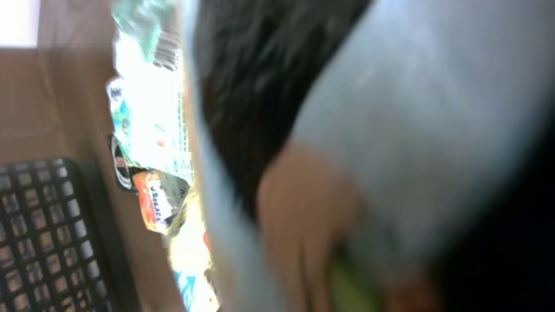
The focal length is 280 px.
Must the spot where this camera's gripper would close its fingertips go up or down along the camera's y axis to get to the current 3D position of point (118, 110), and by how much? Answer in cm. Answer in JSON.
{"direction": "up", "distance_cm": 6.8}

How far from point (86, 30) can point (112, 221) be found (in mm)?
316

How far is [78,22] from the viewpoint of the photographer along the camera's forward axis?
0.367 m

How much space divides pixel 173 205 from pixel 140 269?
313mm

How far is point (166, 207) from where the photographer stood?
20.4 cm

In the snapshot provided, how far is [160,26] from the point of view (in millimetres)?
126

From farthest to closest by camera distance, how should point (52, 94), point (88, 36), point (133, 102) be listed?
point (52, 94) > point (88, 36) > point (133, 102)

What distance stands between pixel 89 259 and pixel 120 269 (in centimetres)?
5.7

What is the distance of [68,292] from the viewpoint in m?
0.442

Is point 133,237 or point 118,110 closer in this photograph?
point 118,110

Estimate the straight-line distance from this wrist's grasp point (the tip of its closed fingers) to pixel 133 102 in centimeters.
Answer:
11.5

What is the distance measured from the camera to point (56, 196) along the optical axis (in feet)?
1.451

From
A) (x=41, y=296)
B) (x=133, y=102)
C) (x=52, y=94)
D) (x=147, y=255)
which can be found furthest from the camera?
(x=52, y=94)

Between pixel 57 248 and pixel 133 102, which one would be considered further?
pixel 57 248

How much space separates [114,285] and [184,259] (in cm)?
43.6

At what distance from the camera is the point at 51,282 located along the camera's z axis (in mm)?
426

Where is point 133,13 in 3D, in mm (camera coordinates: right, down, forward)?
(-66, -66, 129)

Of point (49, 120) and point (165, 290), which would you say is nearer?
point (165, 290)

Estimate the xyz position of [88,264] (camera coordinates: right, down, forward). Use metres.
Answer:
(-0.310, 0.183, 0.464)

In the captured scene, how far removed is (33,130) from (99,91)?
1.837 feet

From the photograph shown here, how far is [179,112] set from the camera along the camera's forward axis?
0.148 meters

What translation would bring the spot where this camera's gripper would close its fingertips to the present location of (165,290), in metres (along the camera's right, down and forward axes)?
(-0.143, 0.143, 0.270)

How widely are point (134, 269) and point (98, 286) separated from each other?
0.067 m

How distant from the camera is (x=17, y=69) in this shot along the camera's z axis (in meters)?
0.732

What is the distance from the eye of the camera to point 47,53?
0.616m

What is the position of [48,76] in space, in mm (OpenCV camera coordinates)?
(-564, -195, 692)
